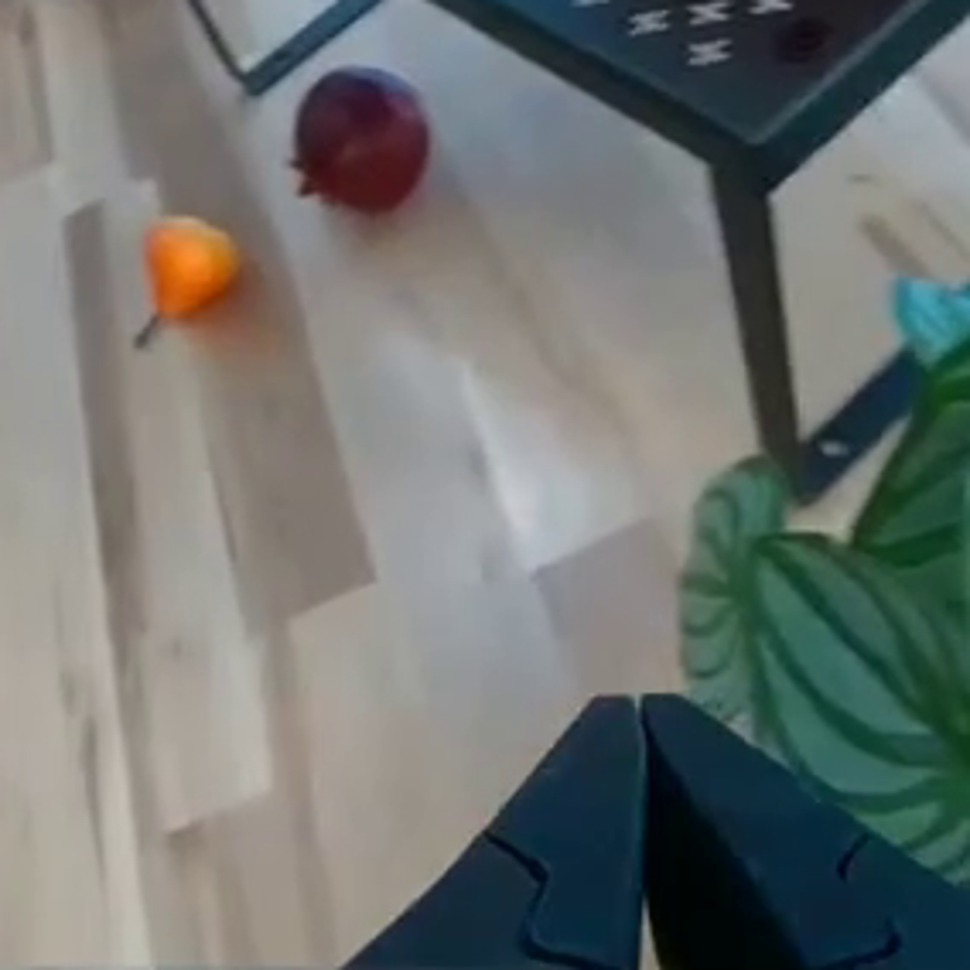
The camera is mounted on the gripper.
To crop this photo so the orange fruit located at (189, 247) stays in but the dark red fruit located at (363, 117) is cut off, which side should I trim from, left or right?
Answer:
right
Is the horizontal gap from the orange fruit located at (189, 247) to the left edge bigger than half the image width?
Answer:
no
